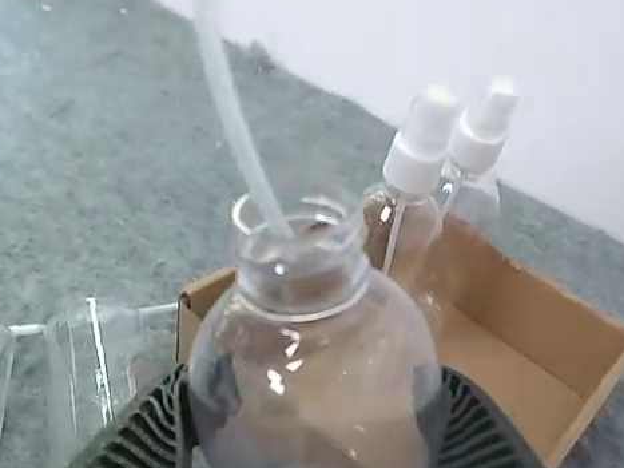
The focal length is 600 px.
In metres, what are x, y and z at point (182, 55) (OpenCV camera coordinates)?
(-0.113, -0.156, 0.537)

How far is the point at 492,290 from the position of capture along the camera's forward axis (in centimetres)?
32.8

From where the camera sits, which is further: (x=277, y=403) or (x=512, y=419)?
(x=512, y=419)

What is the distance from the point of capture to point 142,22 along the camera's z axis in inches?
22.55

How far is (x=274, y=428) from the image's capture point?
0.098 meters

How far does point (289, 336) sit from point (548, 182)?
1.314 ft

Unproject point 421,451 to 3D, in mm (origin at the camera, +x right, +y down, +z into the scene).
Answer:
(18, 37, 100)

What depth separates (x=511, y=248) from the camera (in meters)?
0.405

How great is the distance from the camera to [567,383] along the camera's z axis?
0.315 metres

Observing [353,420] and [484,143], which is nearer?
[353,420]

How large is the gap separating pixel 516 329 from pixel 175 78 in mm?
337

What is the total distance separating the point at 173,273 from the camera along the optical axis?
1.099 feet

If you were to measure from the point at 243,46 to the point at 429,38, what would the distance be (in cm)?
19.3

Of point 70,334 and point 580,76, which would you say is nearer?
point 70,334

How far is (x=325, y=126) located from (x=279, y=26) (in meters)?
0.119

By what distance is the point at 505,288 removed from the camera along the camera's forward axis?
0.322 metres

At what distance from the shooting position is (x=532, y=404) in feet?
1.001
